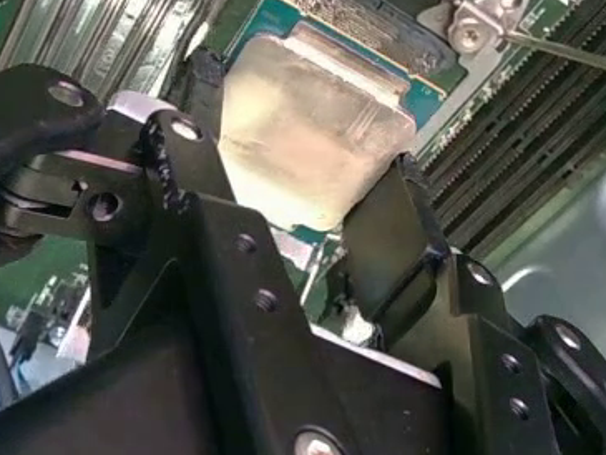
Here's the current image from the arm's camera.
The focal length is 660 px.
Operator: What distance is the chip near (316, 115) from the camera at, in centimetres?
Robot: about 14.0 cm
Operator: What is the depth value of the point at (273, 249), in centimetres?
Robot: about 8.9 cm
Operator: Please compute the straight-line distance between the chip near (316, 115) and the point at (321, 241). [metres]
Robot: about 0.036 m
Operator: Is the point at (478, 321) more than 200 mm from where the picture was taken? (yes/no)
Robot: no
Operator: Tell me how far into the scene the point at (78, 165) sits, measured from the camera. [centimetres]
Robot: about 9.8 cm
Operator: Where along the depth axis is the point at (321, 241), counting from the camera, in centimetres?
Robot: about 16.4 cm
